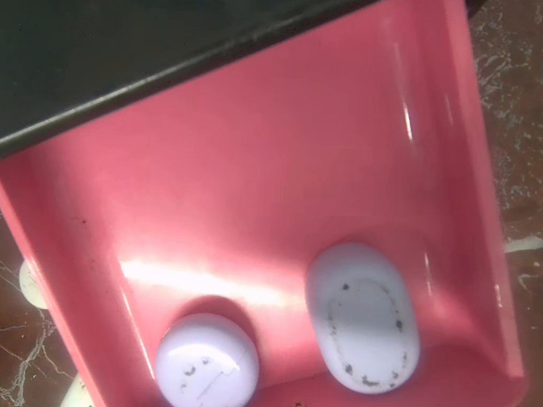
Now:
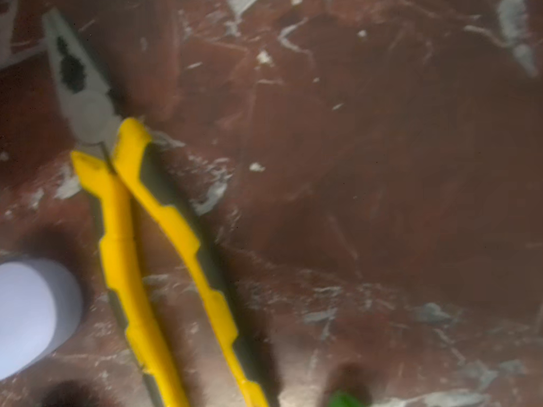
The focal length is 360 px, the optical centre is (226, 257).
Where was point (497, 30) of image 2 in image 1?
out of view
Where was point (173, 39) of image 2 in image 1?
hidden
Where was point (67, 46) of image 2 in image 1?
hidden
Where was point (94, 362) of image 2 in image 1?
hidden
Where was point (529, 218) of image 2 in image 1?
out of view
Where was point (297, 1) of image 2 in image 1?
[536, 264]
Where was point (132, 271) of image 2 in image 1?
hidden
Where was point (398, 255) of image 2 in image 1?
out of view
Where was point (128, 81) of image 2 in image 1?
hidden
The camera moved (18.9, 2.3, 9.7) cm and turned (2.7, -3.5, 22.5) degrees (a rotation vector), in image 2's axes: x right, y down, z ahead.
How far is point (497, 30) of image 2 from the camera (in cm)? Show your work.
Match in image 1: out of view, so can't triangulate
Depth by eye ≈ 12.5 cm
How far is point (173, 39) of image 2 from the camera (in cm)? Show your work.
Match in image 1: hidden, so can't triangulate
Depth by eye ≈ 15.2 cm
